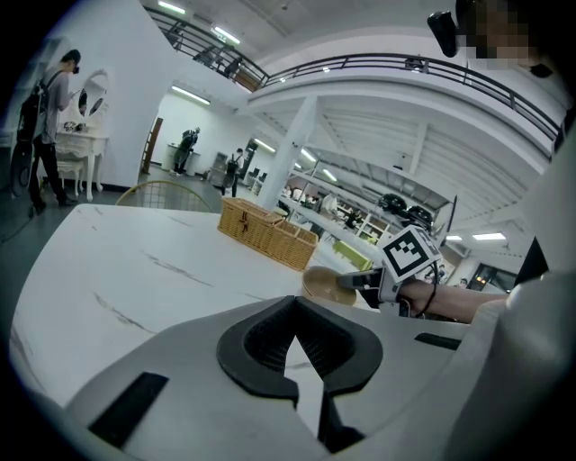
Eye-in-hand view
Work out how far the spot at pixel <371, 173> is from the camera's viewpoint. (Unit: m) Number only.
1.571
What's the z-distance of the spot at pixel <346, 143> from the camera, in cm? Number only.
305.9
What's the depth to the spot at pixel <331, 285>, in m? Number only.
0.283
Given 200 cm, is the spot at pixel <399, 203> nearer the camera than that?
yes
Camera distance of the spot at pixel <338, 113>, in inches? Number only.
80.3
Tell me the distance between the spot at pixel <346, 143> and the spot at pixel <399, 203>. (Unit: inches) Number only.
109.3
